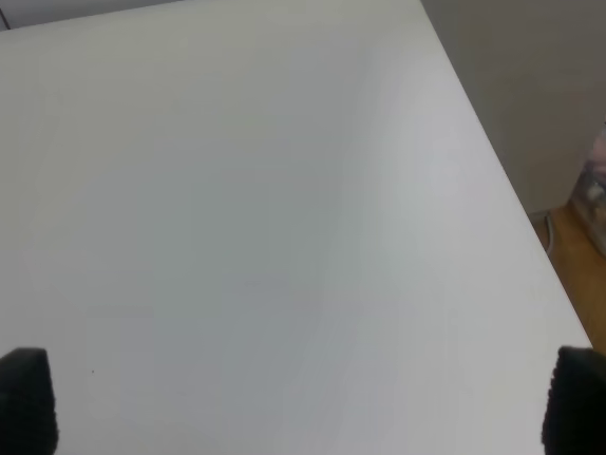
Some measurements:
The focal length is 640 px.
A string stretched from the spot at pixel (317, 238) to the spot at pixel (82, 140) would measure 214 mm.
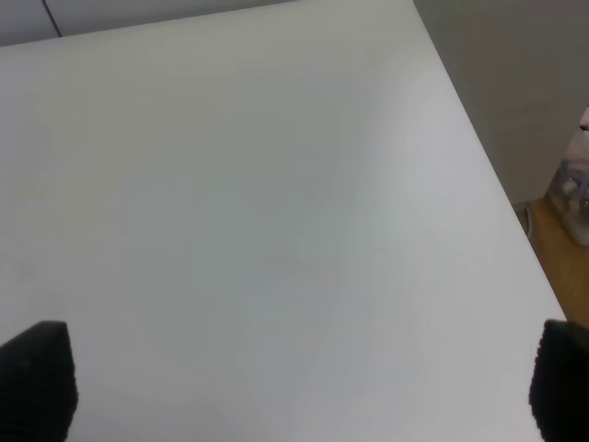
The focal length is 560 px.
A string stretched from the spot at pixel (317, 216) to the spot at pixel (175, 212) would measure 117 mm.
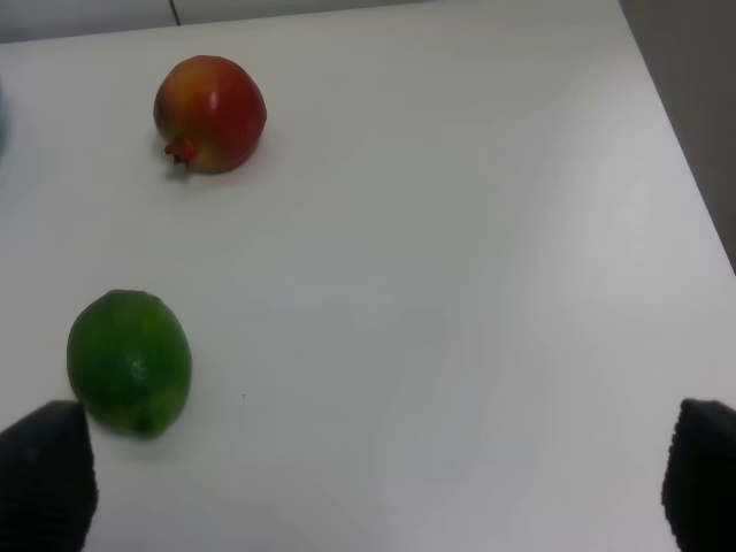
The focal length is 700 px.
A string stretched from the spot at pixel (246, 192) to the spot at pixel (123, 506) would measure 230 mm.
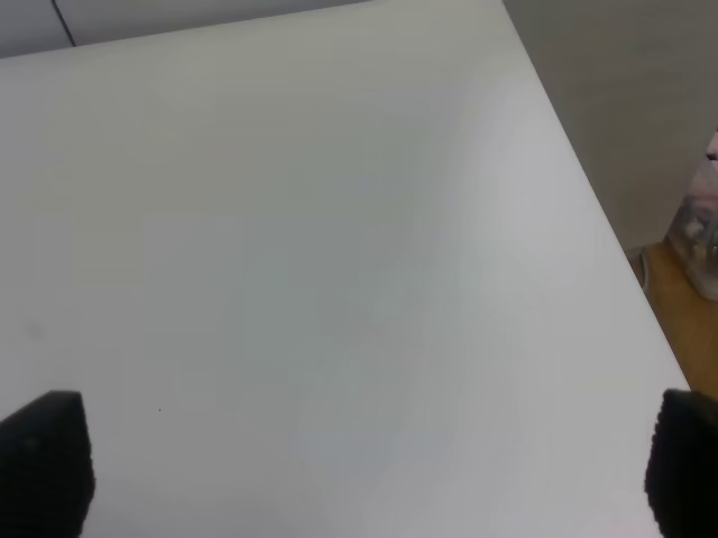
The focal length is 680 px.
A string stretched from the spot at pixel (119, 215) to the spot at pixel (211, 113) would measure 123 mm.
